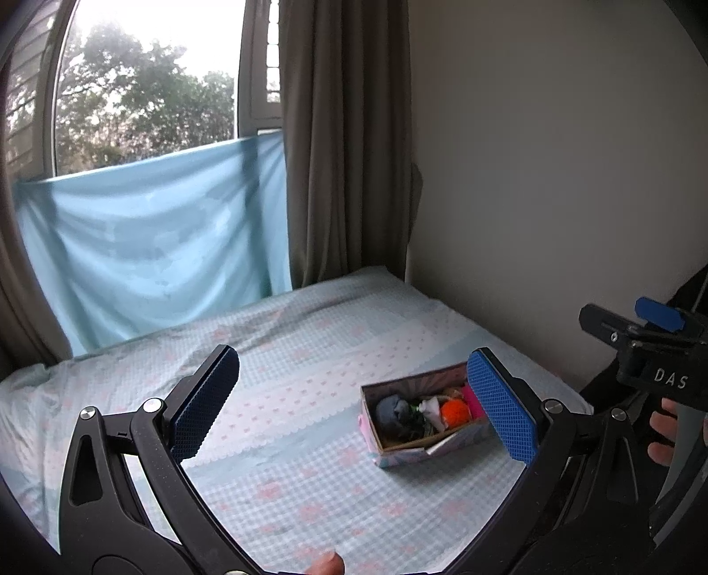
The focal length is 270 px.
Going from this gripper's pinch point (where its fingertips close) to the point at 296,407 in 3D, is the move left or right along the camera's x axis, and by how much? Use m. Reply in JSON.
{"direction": "left", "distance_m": 0.149}

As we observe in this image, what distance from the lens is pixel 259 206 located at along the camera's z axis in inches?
42.05

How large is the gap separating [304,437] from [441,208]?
0.933m

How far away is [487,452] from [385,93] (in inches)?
49.42

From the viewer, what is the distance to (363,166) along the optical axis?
3.524 feet

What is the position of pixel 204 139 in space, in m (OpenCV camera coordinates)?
(-0.584, -0.530, 0.855)

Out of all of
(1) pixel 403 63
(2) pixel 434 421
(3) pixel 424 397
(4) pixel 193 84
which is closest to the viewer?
(2) pixel 434 421

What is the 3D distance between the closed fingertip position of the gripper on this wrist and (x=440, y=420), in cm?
54.5

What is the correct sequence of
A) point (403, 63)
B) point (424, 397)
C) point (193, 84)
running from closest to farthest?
point (424, 397) < point (193, 84) < point (403, 63)

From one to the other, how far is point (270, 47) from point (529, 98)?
1.006m

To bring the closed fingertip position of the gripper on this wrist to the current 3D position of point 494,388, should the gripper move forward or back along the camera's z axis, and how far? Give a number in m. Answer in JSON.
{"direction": "back", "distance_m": 0.039}

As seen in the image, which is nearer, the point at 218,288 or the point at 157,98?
the point at 157,98

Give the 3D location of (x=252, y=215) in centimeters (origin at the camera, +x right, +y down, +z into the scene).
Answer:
(-42.3, -25.0, 106.4)

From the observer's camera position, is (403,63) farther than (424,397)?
Yes

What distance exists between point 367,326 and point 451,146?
73.9cm

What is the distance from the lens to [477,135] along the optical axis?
0.796 meters

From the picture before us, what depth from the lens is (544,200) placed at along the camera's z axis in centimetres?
66.0

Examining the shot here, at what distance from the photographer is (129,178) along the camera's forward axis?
27.70 inches

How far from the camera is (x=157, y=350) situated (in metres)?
0.745

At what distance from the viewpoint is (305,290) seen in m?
1.049

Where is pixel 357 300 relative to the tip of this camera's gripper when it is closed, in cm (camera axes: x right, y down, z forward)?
(1.5, 6.3, 93.7)

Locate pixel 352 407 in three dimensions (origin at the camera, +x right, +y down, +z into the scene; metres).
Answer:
(-0.003, 0.343, 0.647)

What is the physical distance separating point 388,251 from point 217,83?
1.084 meters

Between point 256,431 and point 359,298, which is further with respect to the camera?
point 359,298

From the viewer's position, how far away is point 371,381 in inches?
28.58

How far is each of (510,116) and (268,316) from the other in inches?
42.05

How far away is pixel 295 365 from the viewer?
0.771m
